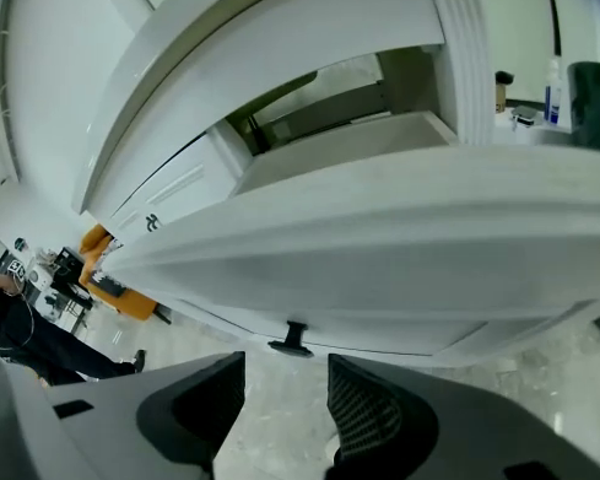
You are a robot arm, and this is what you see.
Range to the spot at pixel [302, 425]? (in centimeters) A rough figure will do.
41
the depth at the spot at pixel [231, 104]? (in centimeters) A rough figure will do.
19
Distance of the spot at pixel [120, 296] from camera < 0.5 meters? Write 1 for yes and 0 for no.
0
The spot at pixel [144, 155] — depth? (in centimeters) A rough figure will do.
26
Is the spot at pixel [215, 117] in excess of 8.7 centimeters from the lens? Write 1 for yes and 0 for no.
1
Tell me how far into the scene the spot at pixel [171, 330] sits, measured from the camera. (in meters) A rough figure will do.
0.90
